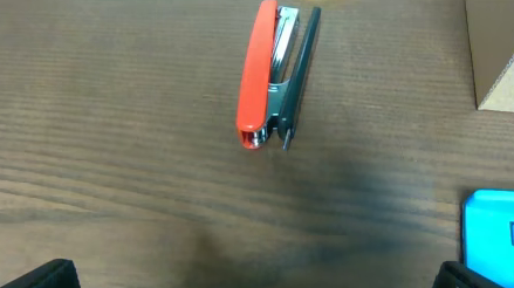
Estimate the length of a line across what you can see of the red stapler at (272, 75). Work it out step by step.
Real span ~ 3.6 cm
Edges: (244, 69), (305, 82)
Span in the image = sqrt((305 - 244)**2 + (82 - 69)**2) = 62 px
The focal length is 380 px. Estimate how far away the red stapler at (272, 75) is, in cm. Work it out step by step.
Depth = focal length * real span / span in the image = 380 * 3.6 / 62 = 22.1 cm
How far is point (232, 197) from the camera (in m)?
0.200
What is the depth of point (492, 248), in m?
0.164
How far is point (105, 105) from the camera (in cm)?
24.0
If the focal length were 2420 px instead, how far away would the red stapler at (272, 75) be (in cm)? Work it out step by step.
Depth = focal length * real span / span in the image = 2420 * 3.6 / 62 = 140.5 cm
